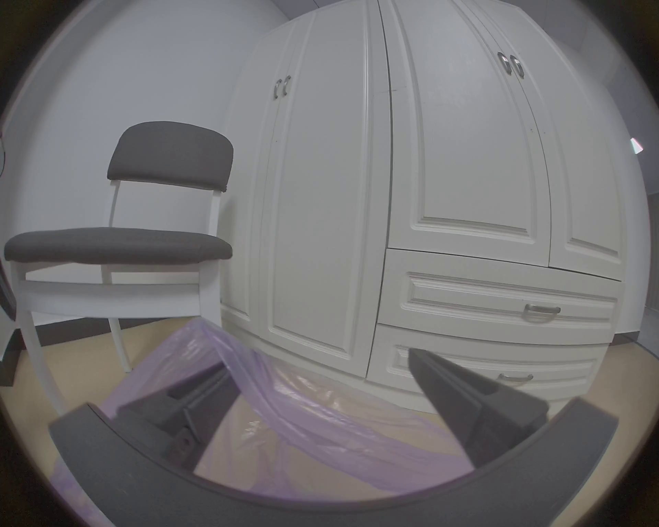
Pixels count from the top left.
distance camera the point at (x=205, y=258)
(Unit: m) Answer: About 0.170 metres.
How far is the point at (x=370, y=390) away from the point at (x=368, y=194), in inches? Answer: I'd say 21.1 inches.
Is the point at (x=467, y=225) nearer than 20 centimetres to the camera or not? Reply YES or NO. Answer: NO.
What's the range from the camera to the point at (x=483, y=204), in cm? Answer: Looks like 30.1 centimetres.
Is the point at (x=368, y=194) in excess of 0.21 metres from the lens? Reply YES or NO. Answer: YES.
